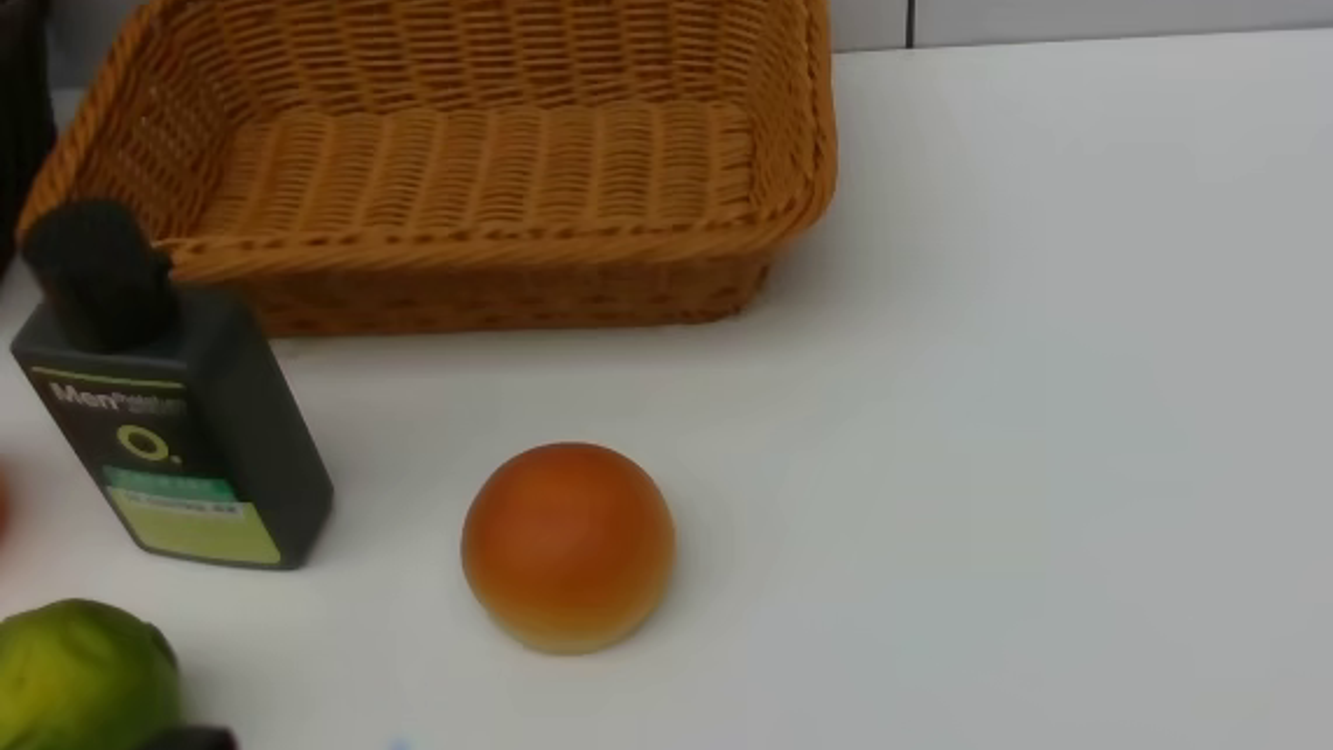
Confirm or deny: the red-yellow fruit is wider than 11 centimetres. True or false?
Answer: false
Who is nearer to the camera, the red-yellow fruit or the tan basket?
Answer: the red-yellow fruit
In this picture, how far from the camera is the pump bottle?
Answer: ~40.8 centimetres
